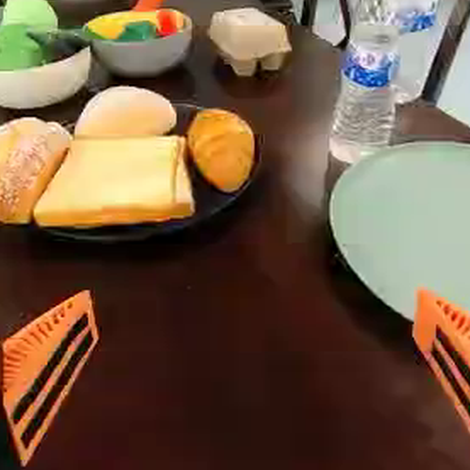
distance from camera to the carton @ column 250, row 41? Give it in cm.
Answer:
58.6
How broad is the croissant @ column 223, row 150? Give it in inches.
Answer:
3.0
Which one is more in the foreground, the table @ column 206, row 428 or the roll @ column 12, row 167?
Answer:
table
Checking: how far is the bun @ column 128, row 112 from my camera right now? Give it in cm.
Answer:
42.9
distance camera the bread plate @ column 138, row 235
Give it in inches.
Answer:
12.9
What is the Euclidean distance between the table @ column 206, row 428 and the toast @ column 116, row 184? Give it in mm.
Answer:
206
